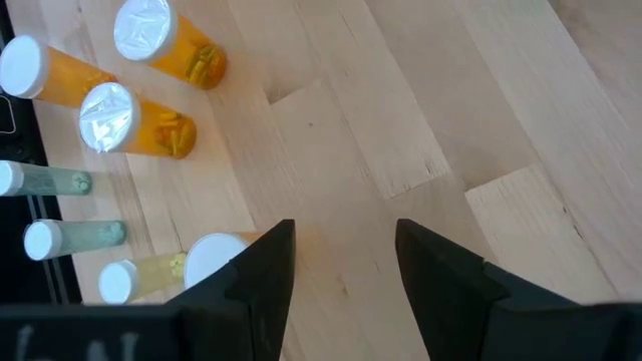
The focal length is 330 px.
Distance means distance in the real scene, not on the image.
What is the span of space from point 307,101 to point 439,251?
6.98 inches

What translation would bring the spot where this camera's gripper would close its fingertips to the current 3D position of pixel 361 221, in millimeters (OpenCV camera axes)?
(17, 8, 110)

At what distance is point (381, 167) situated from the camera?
0.22 metres

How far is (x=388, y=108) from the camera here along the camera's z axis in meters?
0.22

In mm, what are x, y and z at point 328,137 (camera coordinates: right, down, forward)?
(6, -31, 229)

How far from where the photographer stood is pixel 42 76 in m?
0.23

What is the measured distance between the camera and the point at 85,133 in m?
0.20

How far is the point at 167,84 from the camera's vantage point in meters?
0.28

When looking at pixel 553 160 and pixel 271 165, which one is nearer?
pixel 553 160

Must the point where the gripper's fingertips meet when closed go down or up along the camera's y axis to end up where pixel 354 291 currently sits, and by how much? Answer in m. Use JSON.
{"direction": "down", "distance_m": 0.055}

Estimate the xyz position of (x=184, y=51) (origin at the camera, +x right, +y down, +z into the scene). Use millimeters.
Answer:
(-92, -88, 219)

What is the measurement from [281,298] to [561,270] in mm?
181

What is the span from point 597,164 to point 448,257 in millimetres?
167

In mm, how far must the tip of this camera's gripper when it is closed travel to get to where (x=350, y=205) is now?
113

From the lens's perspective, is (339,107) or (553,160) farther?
(339,107)

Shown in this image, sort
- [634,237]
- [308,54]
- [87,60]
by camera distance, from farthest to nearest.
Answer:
[87,60] > [308,54] > [634,237]

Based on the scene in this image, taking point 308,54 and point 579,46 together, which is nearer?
point 579,46

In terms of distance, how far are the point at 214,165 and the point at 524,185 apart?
0.21 m

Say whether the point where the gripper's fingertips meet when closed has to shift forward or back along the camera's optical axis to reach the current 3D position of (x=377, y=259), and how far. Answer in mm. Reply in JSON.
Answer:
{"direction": "forward", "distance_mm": 105}

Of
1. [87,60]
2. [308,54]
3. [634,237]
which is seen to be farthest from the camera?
[87,60]

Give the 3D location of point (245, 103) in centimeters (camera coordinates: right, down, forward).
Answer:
(-5.8, -6.0, 25.1)

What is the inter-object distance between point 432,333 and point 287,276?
4.0 cm

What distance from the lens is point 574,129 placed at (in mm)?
186

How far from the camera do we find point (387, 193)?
0.21 m

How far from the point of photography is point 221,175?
0.25 m

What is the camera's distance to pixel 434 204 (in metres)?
0.21

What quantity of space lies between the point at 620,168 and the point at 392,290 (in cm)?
14.6
